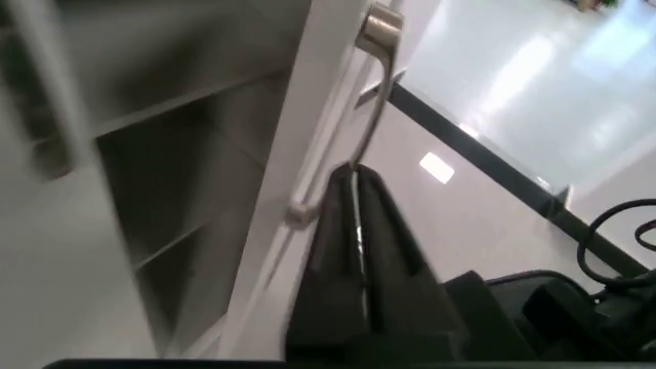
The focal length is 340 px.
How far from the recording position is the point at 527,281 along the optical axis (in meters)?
0.258

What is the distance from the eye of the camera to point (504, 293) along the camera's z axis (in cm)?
26.3

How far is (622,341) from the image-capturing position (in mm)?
203

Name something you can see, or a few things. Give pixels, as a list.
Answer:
- handle [381, 28]
- shelf [174, 104]

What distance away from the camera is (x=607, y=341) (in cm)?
20.4

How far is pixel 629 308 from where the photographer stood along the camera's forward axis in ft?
0.718

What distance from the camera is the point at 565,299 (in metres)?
0.226
